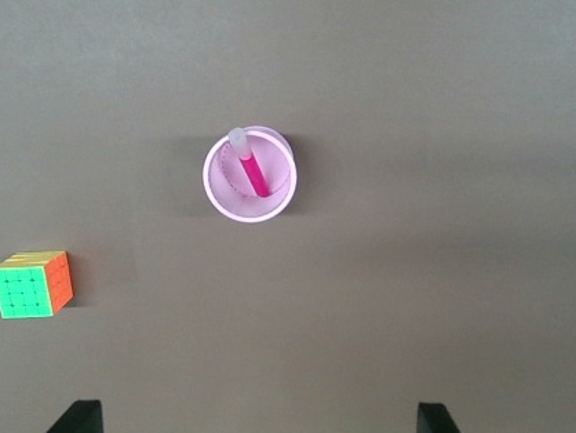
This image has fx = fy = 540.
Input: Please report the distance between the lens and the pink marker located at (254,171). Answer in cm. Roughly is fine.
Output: roughly 55 cm
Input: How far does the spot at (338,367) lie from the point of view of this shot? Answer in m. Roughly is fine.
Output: roughly 0.66 m
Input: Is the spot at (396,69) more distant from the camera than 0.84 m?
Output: no
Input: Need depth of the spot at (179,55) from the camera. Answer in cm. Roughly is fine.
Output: roughly 58 cm
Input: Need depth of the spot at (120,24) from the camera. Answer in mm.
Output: roughly 574 mm
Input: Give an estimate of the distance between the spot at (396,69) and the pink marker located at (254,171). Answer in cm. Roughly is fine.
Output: roughly 19 cm
